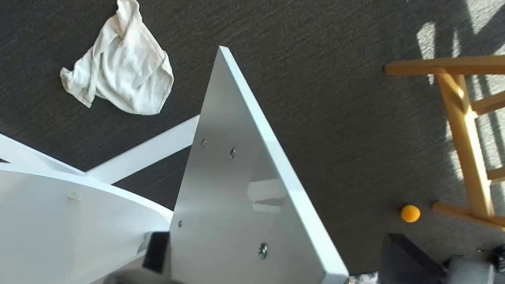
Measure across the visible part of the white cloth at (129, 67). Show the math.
Real size ≈ 26.2 cm
Edges: (96, 41), (167, 97)
Apparent size = sqrt((167 - 96)^2 + (97 - 41)^2) = 90 px
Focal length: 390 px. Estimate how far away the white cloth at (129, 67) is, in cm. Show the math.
Distance from the camera = focal length * real size / apparent size = 390 * 26.2 / 90 = 113.5 cm
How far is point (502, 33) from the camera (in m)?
1.280
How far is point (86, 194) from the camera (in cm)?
53.7
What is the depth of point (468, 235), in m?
1.747
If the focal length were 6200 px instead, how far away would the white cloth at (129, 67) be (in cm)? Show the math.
Distance from the camera = focal length * real size / apparent size = 6200 * 26.2 / 90 = 1804.9 cm
